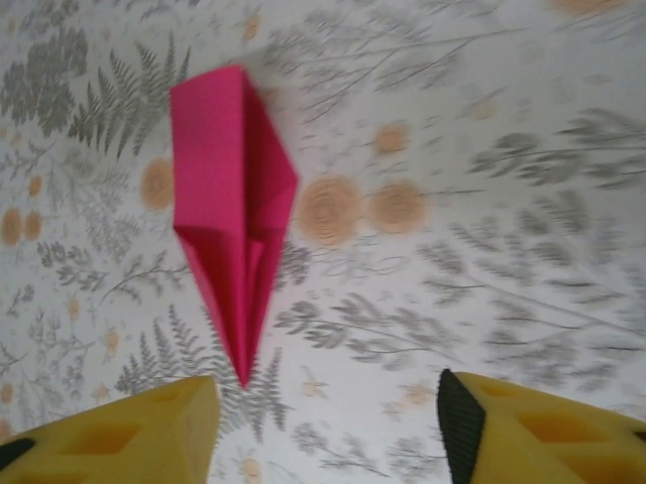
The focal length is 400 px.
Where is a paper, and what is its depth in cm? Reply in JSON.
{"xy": [236, 180], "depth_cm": 22.5}
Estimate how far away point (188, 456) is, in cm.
7.3
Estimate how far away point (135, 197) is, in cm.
31.1
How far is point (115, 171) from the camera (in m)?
0.33
